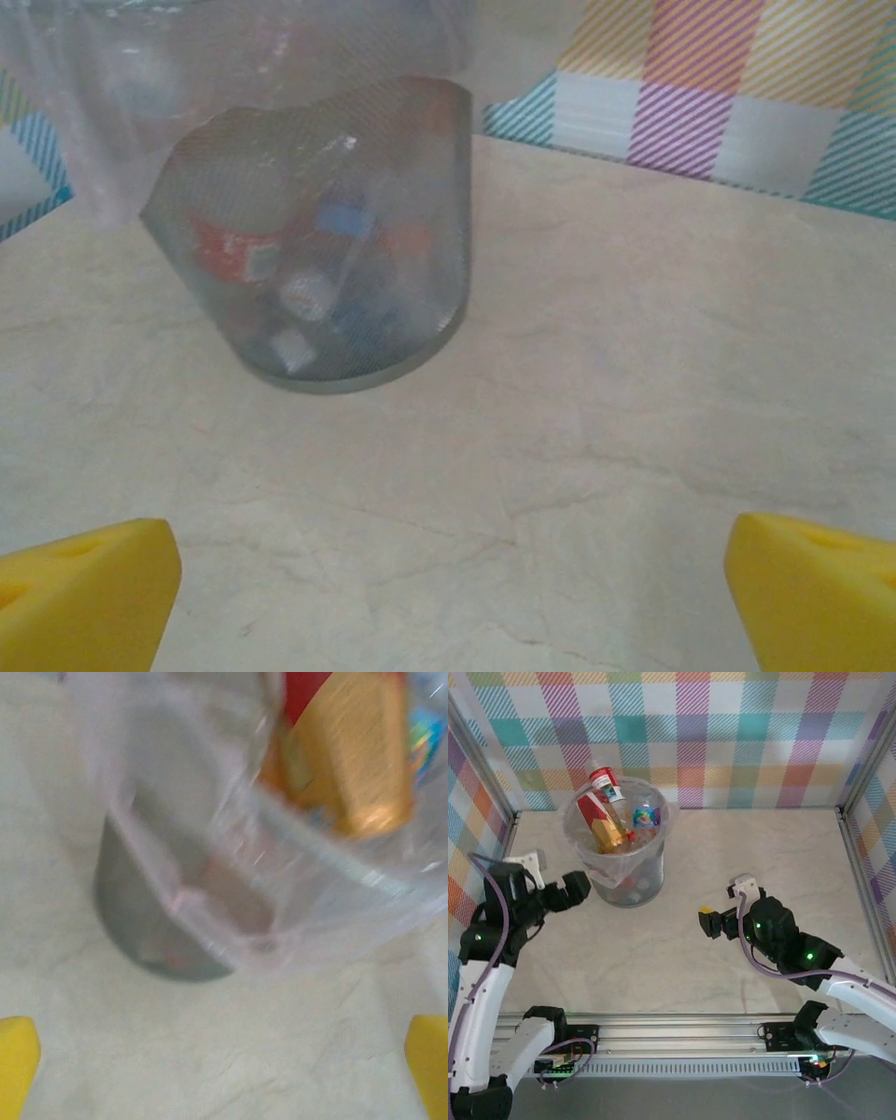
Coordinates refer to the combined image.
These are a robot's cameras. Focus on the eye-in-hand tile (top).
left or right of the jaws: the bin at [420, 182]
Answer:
left
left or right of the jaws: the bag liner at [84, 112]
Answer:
left
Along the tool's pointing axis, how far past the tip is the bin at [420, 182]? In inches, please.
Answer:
about 9.6 in
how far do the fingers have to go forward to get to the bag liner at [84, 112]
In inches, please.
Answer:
about 6.8 in
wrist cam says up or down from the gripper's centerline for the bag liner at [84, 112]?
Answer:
up
